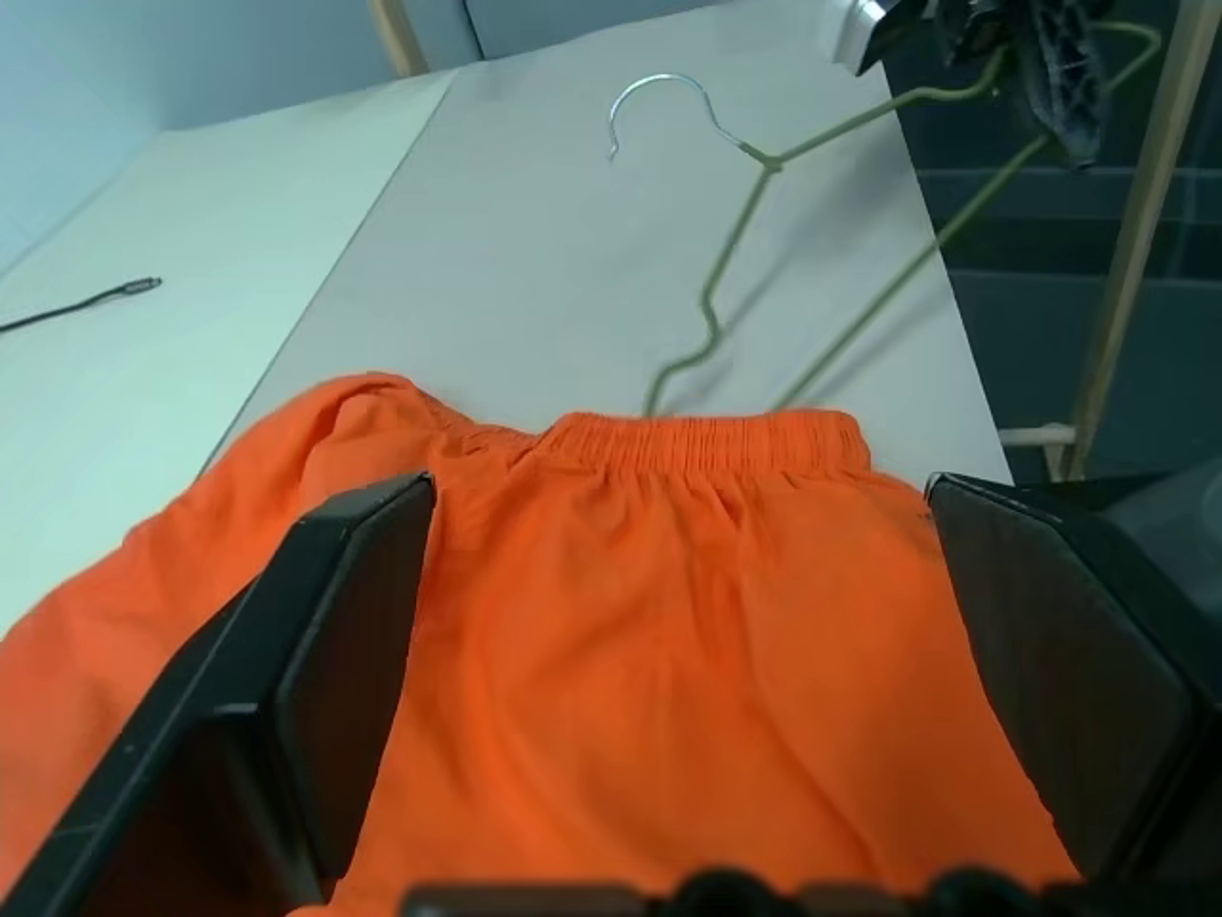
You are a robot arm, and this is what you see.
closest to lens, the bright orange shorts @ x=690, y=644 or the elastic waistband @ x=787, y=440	The bright orange shorts.
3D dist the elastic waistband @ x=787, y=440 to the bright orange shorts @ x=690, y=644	8.9 centimeters.
